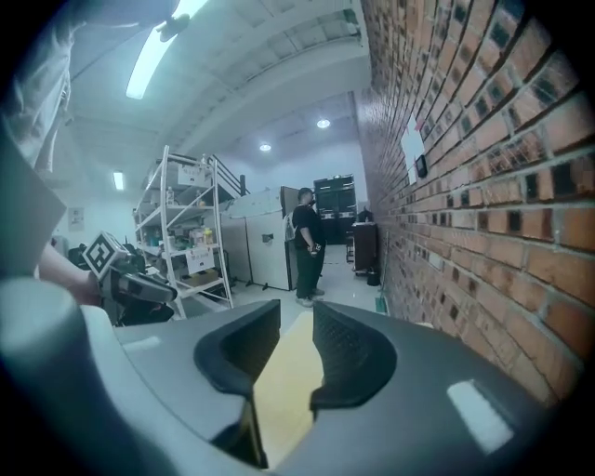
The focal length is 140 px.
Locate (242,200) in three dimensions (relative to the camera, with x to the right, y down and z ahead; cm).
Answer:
(-109.7, -63.7, 265.8)

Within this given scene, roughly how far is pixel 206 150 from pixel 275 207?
145.1 cm

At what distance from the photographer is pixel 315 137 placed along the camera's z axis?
492.5 centimetres

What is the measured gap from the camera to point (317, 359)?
1.252 feet

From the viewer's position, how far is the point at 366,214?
11.391 ft

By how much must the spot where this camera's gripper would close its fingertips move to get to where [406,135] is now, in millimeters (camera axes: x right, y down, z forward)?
(629, -605, 475)

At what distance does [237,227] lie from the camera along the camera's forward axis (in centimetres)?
279.9

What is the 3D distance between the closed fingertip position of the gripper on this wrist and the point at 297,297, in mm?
2115

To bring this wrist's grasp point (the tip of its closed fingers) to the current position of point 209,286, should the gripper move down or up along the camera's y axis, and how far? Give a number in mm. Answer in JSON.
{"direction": "down", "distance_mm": 545}

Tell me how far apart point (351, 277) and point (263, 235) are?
6.338ft

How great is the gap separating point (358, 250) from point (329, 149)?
13.837ft

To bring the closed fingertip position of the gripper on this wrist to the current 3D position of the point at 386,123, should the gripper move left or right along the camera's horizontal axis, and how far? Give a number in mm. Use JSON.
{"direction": "right", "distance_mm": 765}

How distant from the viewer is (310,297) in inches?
83.00

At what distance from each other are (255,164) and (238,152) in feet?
2.594

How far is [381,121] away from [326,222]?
4681mm

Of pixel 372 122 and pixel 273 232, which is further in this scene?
pixel 273 232

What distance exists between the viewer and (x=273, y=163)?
530.4cm

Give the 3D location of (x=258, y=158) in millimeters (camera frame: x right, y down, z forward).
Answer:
(-1542, -2973, 5181)

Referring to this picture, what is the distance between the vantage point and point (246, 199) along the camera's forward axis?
2.597 m

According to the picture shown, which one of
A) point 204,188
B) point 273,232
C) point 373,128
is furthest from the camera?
point 273,232

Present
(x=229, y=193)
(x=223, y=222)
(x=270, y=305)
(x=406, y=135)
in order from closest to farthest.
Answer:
(x=270, y=305) < (x=406, y=135) < (x=223, y=222) < (x=229, y=193)

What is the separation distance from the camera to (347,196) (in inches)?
205.70

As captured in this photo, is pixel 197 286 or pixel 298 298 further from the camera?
pixel 298 298

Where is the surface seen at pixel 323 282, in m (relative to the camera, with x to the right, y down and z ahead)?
(0.519, 0.969, 2.614)

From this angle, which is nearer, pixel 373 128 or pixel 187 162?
pixel 187 162

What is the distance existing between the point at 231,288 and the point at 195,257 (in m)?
1.667

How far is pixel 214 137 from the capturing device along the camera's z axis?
154.3cm
